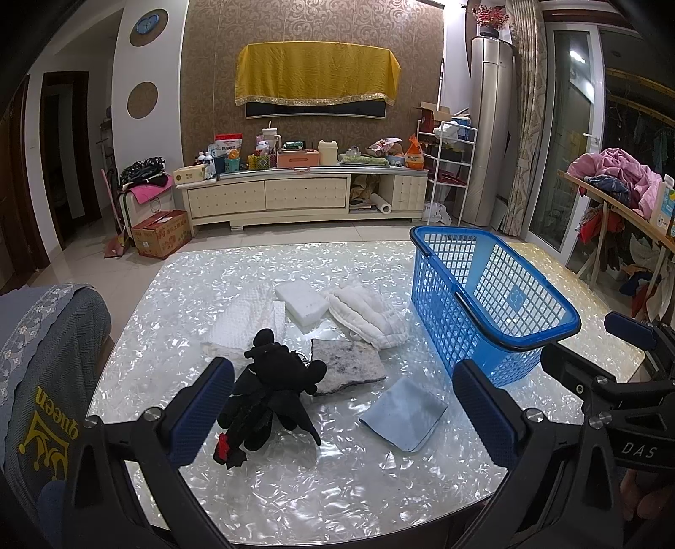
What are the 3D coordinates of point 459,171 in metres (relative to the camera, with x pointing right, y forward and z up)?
(0.907, 1.704, 0.854)

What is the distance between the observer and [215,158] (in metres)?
1.38

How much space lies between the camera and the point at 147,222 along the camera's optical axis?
1331 mm

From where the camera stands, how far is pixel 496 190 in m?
1.81

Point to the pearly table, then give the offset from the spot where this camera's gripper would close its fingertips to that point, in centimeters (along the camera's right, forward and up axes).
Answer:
[338,486], offset (-0.3, 7.0, -17.0)

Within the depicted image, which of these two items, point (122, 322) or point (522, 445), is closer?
point (522, 445)

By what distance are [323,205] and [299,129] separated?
2.006ft

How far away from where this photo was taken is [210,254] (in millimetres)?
556

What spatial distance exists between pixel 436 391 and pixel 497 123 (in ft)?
6.82

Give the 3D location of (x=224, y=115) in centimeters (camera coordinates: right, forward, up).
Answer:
(-85.1, 145.3, 121.7)

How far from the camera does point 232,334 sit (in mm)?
324

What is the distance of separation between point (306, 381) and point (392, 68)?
206.1 centimetres

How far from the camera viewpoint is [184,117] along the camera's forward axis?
4.516 ft

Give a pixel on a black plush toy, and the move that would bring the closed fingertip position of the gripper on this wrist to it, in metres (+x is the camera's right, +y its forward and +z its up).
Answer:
(270, 393), offset (-0.075, 0.120, -0.083)

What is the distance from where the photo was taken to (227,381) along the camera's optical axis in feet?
0.32

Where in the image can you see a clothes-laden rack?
[620, 190]

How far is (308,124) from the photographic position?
5.278 feet

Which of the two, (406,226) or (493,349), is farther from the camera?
(406,226)

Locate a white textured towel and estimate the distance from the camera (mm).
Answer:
[245,321], 345 mm

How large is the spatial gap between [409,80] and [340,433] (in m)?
2.21

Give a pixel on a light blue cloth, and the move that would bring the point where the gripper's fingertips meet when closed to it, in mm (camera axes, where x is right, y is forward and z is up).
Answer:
(405,412), offset (76, 140, -118)

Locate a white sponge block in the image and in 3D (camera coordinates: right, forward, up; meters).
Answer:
(302, 302), at (-0.061, 0.407, -0.032)

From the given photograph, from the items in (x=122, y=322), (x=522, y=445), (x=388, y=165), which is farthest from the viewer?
(x=388, y=165)
